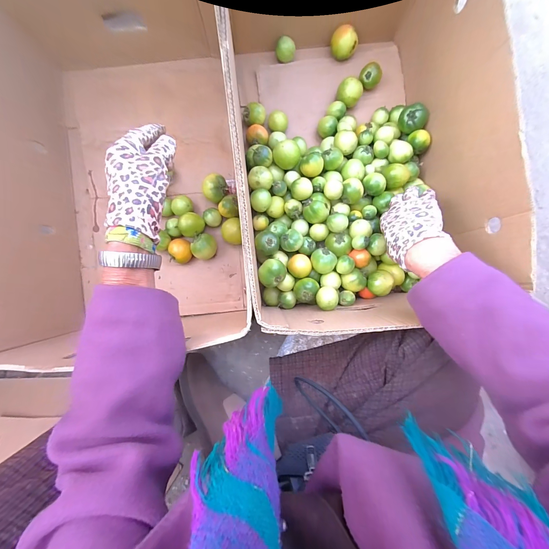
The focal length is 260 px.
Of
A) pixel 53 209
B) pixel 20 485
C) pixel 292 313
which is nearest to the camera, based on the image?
pixel 20 485

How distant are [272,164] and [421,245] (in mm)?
282

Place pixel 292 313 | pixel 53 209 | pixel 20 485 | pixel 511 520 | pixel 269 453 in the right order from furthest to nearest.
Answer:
pixel 53 209, pixel 292 313, pixel 20 485, pixel 269 453, pixel 511 520

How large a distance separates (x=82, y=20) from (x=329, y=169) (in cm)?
54.2

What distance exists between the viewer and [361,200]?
0.474 meters

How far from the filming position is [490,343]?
248mm

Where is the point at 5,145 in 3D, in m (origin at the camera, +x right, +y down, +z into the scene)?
(-0.409, -0.197, 0.397)

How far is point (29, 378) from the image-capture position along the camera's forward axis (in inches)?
20.25

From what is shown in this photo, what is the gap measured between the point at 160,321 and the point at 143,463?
11.8cm

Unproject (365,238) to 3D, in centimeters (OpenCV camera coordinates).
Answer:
(14.8, -5.8, 42.5)

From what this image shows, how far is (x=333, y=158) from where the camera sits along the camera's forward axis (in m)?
0.455

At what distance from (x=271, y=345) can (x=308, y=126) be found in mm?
441

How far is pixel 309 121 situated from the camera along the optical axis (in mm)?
519

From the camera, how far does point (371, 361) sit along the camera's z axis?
38.0cm

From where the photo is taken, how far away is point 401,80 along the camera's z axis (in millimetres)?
525

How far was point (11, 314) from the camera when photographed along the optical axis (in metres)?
0.372

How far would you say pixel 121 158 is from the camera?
26.3 centimetres

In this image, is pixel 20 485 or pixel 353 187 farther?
pixel 353 187

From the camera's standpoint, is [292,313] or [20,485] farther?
[292,313]

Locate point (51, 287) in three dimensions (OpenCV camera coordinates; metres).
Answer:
(-0.387, 0.022, 0.453)

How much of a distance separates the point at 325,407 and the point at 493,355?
0.717 feet

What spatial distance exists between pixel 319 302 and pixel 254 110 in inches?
14.69

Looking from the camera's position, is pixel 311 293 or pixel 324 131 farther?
pixel 324 131
